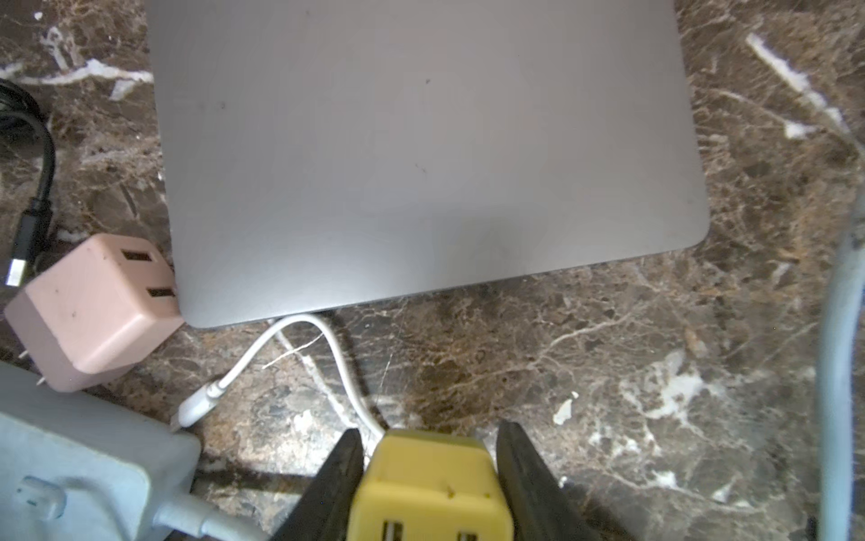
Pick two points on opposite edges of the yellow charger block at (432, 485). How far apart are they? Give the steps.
Physical size ≈ 3.4 cm
Edges: (358, 485), (500, 485)
Size in the image = 500 - 358 = 142 px
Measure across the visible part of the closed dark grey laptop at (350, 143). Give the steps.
Physical size ≈ 21.1 cm
Edges: (165, 165), (689, 105)
Size in the image = sqrt((689 - 165)^2 + (165 - 105)^2) = 527 px
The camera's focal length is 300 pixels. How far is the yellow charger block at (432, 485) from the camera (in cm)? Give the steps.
Depth = focal length * physical size / size in the image = 300 * 3.4 / 142 = 7.2 cm
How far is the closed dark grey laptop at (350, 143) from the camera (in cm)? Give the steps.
Depth = focal length * physical size / size in the image = 300 * 21.1 / 527 = 12.0 cm
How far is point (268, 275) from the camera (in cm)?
12.3
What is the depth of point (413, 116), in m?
0.121
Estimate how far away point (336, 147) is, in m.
0.122
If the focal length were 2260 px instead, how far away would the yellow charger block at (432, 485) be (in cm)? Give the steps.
Depth = focal length * physical size / size in the image = 2260 * 3.4 / 142 = 54.1 cm
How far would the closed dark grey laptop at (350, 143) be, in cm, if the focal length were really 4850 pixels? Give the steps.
Depth = focal length * physical size / size in the image = 4850 * 21.1 / 527 = 194.2 cm
